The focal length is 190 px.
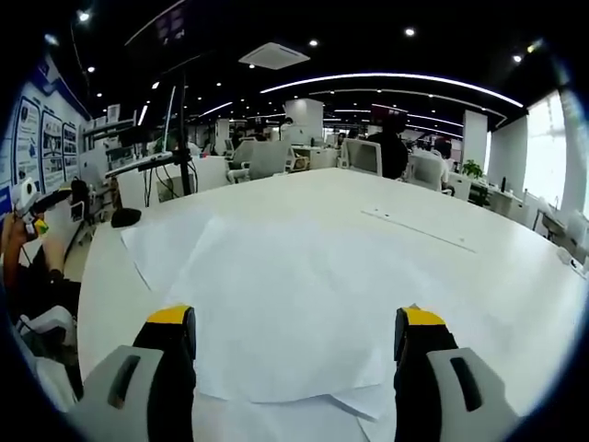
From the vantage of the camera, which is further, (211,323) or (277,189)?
(277,189)

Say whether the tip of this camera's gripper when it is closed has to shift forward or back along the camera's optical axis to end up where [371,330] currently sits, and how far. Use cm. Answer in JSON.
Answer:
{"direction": "forward", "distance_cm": 2.5}

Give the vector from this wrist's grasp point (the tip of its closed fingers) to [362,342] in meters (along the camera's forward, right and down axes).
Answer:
(0.014, 0.048, 0.050)

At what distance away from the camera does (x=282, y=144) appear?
2097mm

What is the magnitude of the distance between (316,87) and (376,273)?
5605mm

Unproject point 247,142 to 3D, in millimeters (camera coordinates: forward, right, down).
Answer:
(2864, -769, -1306)

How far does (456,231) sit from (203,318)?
52.1 centimetres

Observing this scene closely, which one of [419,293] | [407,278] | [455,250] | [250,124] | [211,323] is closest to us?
[211,323]

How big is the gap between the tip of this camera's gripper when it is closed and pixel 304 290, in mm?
81

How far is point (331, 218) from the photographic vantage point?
0.393m

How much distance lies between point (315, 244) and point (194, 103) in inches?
243.01

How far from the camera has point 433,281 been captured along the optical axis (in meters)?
0.207

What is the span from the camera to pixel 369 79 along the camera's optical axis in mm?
3640

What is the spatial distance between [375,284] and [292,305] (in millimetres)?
103

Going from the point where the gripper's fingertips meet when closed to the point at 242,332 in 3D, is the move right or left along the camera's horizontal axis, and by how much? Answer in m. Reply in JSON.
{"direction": "left", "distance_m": 0.059}

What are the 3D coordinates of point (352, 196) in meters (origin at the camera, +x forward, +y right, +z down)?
(0.549, 0.167, -0.079)

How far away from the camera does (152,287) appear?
18.6cm

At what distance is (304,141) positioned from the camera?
4.590 meters

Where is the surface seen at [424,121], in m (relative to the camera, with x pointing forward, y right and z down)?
(4.079, 3.743, -2.952)

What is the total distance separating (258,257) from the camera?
0.860 ft

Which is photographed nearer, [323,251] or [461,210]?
[323,251]

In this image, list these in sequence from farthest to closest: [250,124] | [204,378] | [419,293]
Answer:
[250,124] → [419,293] → [204,378]

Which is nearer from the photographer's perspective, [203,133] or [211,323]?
[211,323]

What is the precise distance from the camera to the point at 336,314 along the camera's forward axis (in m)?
0.174

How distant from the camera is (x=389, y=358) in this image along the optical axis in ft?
0.395

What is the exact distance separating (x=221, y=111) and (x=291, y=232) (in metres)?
5.728

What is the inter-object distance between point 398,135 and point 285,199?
5.294 ft
